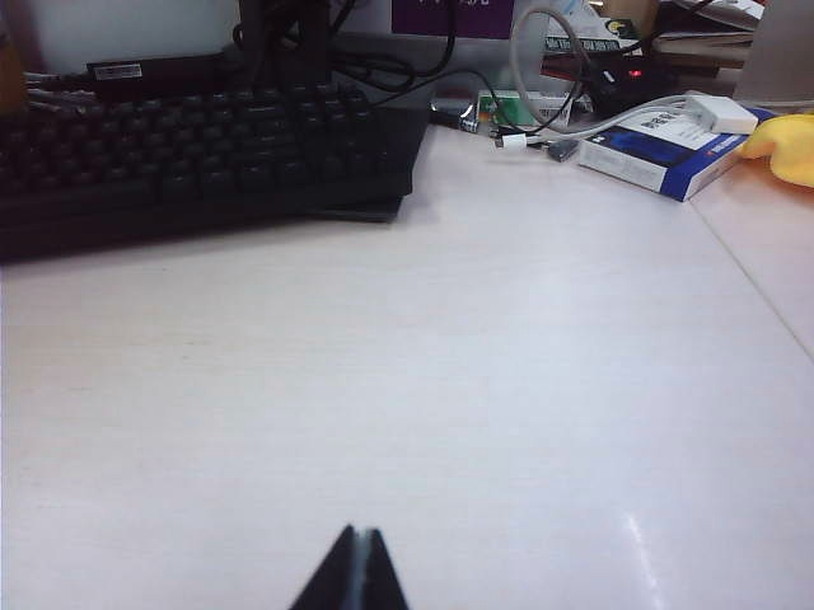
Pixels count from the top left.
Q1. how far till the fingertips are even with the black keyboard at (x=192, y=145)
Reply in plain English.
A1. The remaining forward travel before the fingers are even with the black keyboard at (x=192, y=145) is 33 cm.

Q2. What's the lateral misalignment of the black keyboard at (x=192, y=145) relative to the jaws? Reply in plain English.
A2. Centering the tool tip on the black keyboard at (x=192, y=145) calls for a sideways translation of 14 cm to the left.

